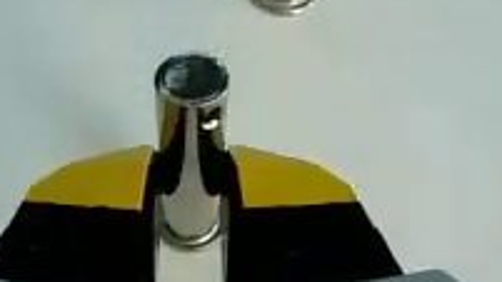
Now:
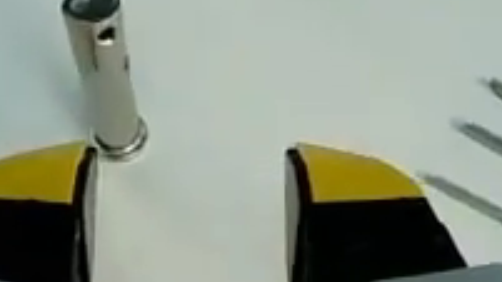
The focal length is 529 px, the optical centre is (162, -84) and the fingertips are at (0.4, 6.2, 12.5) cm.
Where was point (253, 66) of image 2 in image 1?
[328, 145]
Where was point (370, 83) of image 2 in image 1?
[453, 157]
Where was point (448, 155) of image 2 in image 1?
out of view
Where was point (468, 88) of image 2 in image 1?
out of view
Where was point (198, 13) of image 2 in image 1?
[263, 80]
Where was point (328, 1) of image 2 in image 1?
[398, 67]
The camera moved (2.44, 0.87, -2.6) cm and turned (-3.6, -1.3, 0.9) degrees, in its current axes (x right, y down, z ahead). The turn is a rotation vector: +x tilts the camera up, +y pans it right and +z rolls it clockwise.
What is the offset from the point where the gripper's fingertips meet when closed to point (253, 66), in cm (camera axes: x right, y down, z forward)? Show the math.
Match in image 1: (328, 145)
Lens distortion: too large to triangulate
Estimated depth ≈ 17.6 cm
Right of the camera ≈ 3.1 cm
Down from the camera ≈ 5.2 cm
Offset = (right, down, depth) - fingertips = (3.1, 5.2, 17.6) - (0.4, 6.2, 12.5) = (2.7, -1.0, 5.1) cm
Would the fingertips close on that exact spot? no
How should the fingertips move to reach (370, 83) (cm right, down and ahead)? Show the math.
Match in image 1: (453, 157)
Lens distortion: too large to triangulate
Estimated depth ≈ 16.6 cm
Right of the camera ≈ 7.2 cm
Down from the camera ≈ 5.8 cm
Offset = (right, down, depth) - fingertips = (7.2, 5.8, 16.6) - (0.4, 6.2, 12.5) = (6.8, -0.4, 4.1) cm
Would the fingertips close on that exact spot? no
